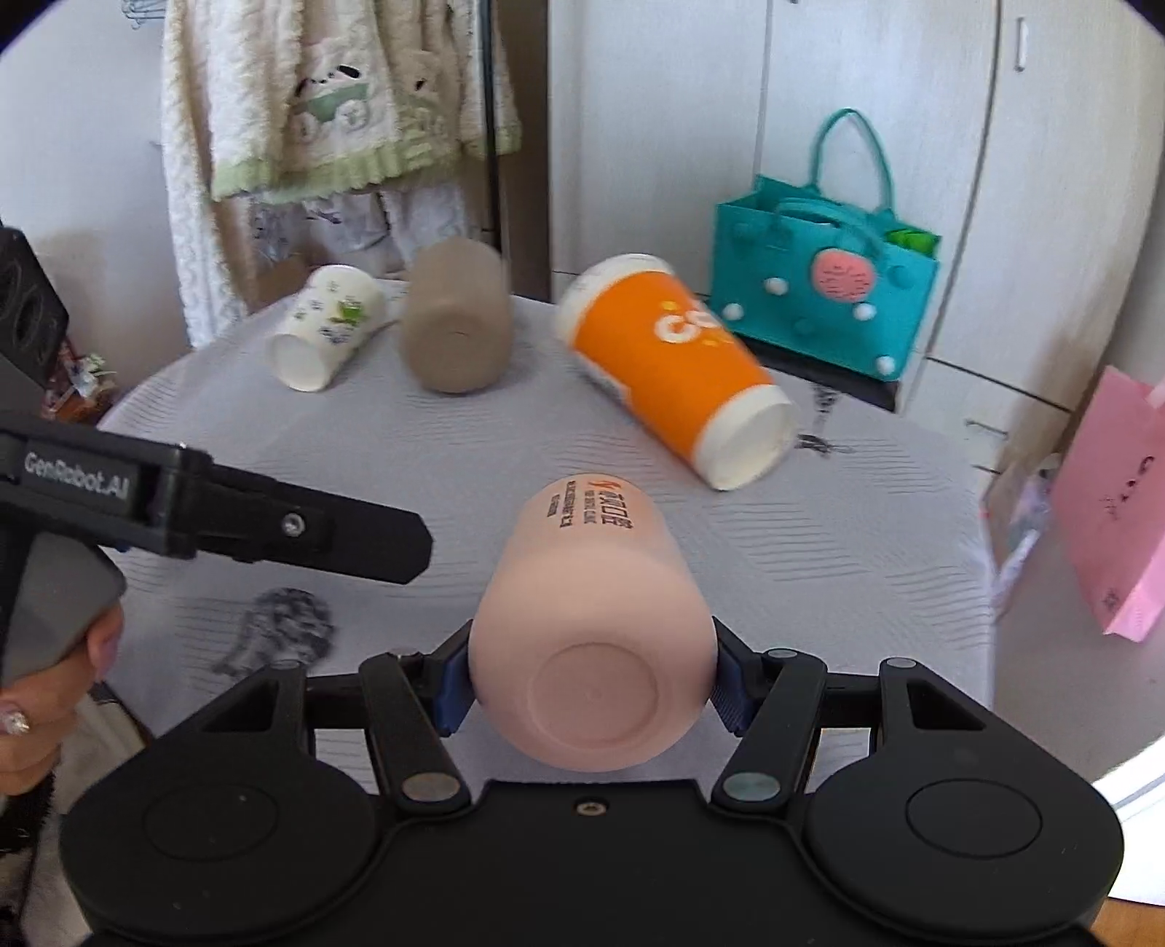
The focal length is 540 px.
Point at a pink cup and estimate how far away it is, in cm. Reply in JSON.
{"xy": [592, 639], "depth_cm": 10.2}
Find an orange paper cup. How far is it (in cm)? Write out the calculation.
Location: (633, 323)
Edges: (632, 413), (723, 326)
Size in pixels = sqrt((723 - 632)**2 + (413 - 326)**2) = 126 px
Actual size ~ 6.8 cm
Depth = focal length * actual size / size in pixels = 540 * 6.8 / 126 = 29.1 cm
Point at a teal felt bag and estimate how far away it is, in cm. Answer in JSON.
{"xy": [810, 274], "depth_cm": 60.5}
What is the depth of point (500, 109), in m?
0.72
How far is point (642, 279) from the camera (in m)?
0.29
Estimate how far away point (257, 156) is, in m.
0.47
